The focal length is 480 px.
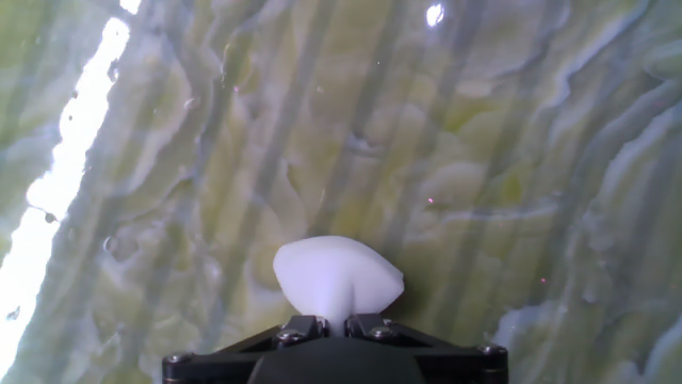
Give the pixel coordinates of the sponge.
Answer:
(338, 277)

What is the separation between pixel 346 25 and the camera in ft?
0.791

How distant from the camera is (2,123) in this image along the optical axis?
25.6 centimetres

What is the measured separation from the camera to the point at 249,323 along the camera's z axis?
0.242m

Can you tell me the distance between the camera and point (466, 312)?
0.233 metres
